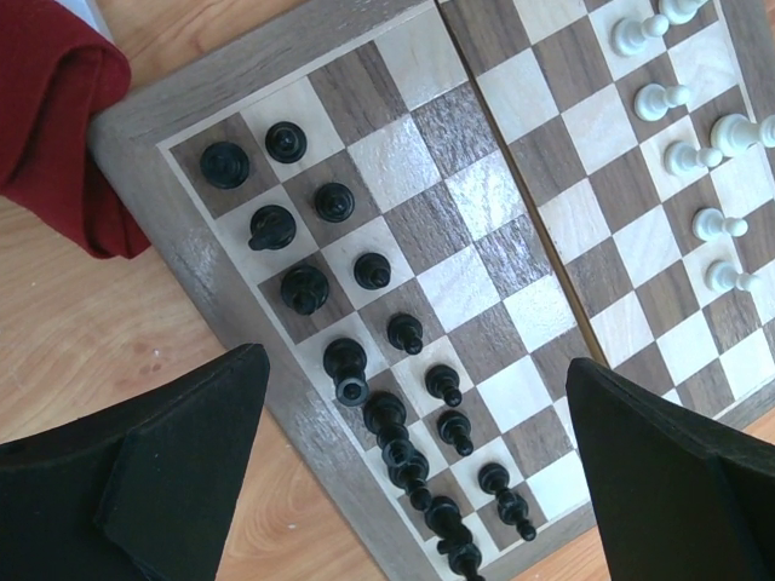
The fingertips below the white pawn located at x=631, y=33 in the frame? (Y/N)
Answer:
Y.
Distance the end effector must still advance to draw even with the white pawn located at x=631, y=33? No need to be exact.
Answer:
Approx. 15 cm.
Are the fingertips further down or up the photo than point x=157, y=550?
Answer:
Up.
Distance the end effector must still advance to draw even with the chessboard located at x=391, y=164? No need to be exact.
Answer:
Approx. 10 cm.
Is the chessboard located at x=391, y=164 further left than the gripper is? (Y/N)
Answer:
Y.
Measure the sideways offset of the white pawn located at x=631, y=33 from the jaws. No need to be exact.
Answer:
9 cm right.
